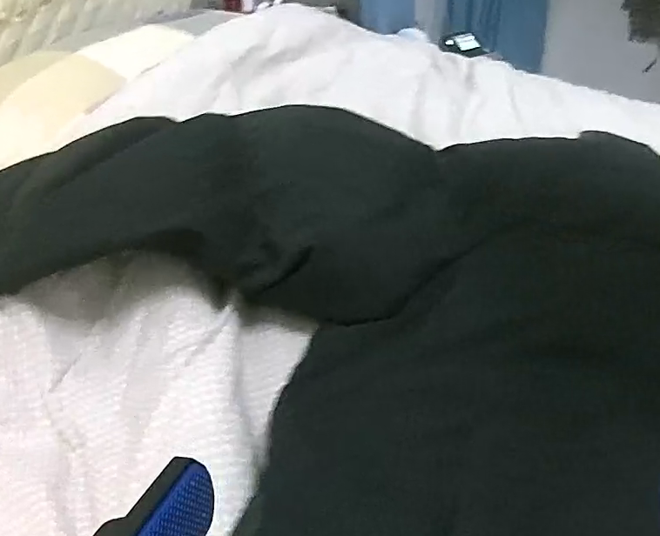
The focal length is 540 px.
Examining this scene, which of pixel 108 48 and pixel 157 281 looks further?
pixel 108 48

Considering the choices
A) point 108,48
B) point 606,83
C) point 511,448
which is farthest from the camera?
point 606,83

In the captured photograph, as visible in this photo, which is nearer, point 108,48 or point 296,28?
point 108,48

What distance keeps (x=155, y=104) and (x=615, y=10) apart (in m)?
2.10

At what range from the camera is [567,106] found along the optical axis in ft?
2.36

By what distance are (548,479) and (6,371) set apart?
11.75 inches

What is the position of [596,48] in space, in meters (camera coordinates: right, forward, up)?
(1.090, 1.980, 0.972)

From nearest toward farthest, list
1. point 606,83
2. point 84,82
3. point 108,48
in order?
point 84,82 → point 108,48 → point 606,83

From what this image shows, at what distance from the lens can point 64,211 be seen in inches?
11.79

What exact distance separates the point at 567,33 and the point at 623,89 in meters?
0.36

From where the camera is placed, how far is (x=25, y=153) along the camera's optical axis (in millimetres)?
480

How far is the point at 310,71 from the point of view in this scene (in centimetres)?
72.2

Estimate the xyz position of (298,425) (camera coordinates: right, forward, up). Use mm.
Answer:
(-15, 229, -68)

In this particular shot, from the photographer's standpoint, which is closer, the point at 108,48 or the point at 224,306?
the point at 224,306

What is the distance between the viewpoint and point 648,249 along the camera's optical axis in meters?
0.35

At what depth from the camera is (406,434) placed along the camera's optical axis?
22.5cm

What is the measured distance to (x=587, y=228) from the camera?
368 millimetres

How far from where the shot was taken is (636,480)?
190 millimetres

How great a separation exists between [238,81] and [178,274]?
1.146 ft

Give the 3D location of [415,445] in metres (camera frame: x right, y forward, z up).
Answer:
(0.035, 0.219, -0.076)

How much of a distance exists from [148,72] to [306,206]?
365 millimetres

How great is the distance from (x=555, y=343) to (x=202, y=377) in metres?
0.19

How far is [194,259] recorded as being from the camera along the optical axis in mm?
306
